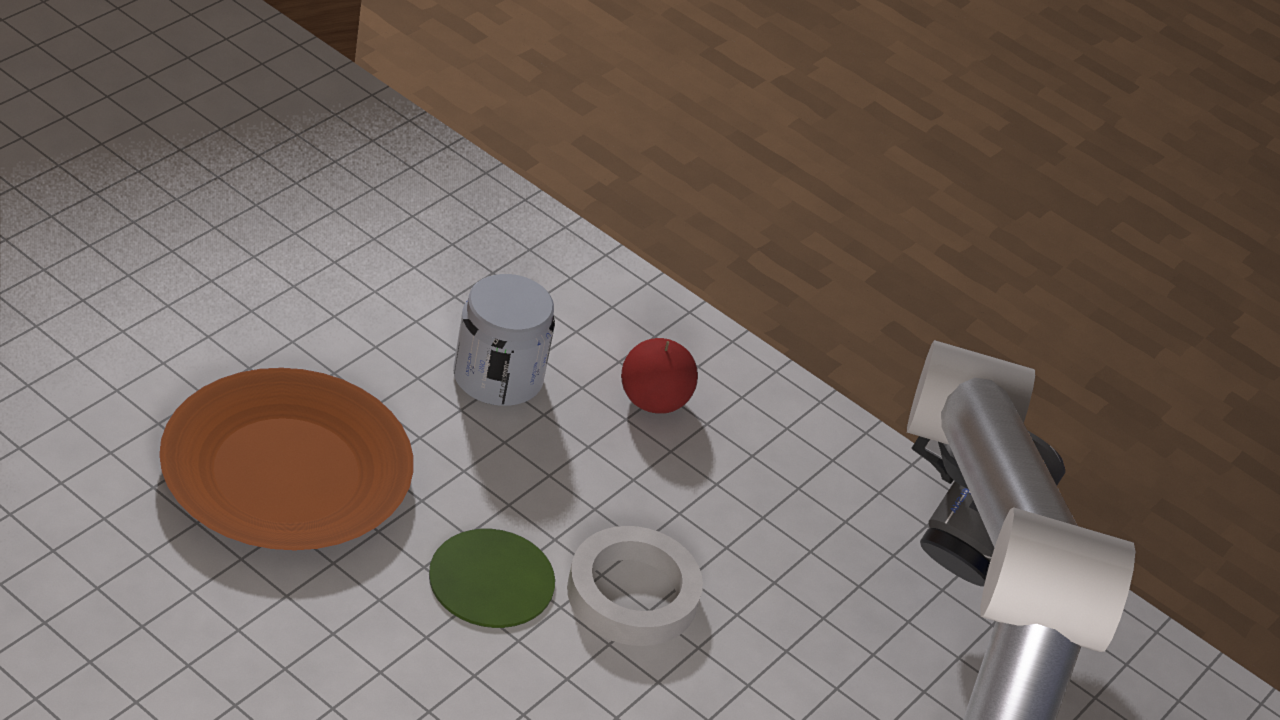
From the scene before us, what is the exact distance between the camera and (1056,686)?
1437 millimetres

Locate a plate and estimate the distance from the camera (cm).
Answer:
(286, 458), 197.5 cm

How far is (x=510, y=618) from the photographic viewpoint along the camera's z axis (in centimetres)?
188.9

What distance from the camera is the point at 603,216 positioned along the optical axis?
3.415 m

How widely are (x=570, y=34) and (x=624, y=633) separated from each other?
1.994m

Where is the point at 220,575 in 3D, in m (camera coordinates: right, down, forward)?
(-0.338, 0.174, 1.875)

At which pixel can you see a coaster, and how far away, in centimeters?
[492,578], 191.7 centimeters

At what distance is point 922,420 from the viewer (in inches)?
66.80

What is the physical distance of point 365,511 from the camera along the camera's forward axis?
1934 mm

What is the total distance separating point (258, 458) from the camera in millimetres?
1969

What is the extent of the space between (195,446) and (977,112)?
6.853ft

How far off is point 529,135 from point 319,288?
1.416 meters

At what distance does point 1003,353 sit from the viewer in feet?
10.977

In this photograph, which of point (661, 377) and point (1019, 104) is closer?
point (661, 377)

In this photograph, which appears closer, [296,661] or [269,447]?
[296,661]

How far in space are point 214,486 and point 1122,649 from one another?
782mm

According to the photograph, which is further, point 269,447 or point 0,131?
point 0,131

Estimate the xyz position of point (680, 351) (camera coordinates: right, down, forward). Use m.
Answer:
(0.036, -0.008, 2.071)

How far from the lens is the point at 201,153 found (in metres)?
2.252
